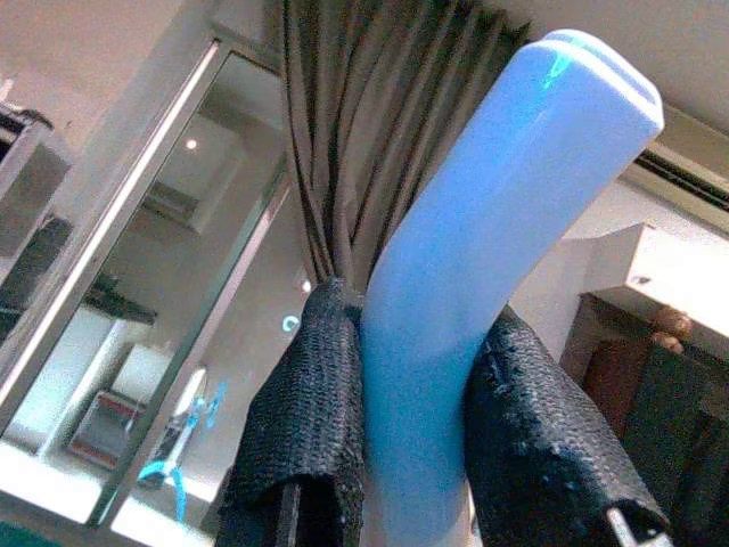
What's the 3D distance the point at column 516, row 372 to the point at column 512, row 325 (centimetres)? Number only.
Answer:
1.0
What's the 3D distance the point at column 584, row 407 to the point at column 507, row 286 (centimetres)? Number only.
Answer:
2.0
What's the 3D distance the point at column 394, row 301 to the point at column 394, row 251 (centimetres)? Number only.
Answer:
0.8
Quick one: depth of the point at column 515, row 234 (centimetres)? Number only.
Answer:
6.7
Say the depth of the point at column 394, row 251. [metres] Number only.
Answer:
0.072
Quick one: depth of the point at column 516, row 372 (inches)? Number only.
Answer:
2.5
